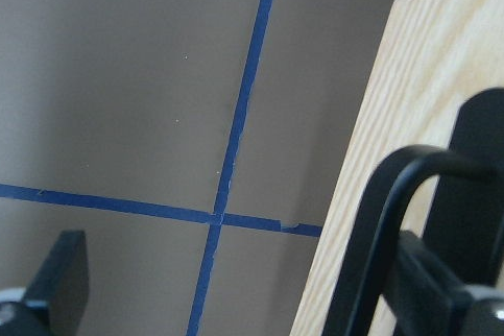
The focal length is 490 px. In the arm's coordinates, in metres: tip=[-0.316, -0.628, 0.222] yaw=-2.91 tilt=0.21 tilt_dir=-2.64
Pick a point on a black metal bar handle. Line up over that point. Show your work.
Black metal bar handle: pixel (366, 264)
Where the gripper would land: (162, 135)
Offset right in the image ≈ 0.028 m
Offset up in the image ≈ 0.005 m, ignoring height (the point only appears below the landing spot because of the viewpoint)
Image right, in the arm's axes = (cos(yaw), sin(yaw)) = (cos(-2.91), sin(-2.91)) = (-0.973, -0.230)
Image up, in the arm's axes = (-sin(yaw), cos(yaw)) = (0.230, -0.973)
Move = offset right · image right + offset up · image up = 0.028 · (-0.973, -0.230) + 0.005 · (0.230, -0.973) = (-0.026, -0.011) m
Goal = tip + move = (-0.316, -0.628) + (-0.026, -0.011) = (-0.342, -0.639) m
Length of the move = √((-0.026)² + (-0.011)²) = 0.028 m
Already lined up (within 0.02 m)? 0.028 ≥ 0.02, so no
